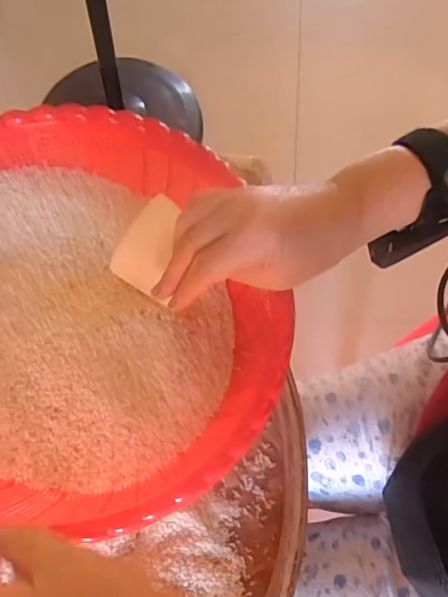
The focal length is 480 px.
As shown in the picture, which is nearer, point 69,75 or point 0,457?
point 0,457

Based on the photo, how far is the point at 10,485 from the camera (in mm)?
387

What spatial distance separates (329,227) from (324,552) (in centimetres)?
30.3

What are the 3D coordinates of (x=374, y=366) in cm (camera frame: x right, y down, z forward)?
(15.6, 7.5, 50.1)

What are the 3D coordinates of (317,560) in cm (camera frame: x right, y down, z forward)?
(9.0, 25.1, 42.1)

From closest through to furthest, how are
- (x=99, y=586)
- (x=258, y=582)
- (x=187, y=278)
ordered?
1. (x=99, y=586)
2. (x=187, y=278)
3. (x=258, y=582)

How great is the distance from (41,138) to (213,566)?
408 millimetres

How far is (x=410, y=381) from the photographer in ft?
1.540

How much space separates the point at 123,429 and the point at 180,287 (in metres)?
0.135

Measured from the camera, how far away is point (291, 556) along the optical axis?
36.4 cm

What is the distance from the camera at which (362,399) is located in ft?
1.519

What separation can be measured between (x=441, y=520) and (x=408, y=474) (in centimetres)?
4.7

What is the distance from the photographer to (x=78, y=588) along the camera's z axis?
19.8 centimetres

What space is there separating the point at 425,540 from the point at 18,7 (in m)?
1.501

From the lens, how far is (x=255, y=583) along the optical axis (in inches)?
15.12

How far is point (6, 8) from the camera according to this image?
4.417 feet

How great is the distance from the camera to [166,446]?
1.330 feet

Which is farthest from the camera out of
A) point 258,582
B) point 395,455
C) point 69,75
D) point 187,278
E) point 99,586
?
point 69,75

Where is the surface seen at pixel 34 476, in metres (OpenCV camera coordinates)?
(-0.167, 0.157, 0.394)

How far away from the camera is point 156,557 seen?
15.11 inches

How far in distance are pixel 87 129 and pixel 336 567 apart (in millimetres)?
456

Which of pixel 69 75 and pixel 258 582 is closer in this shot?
pixel 258 582
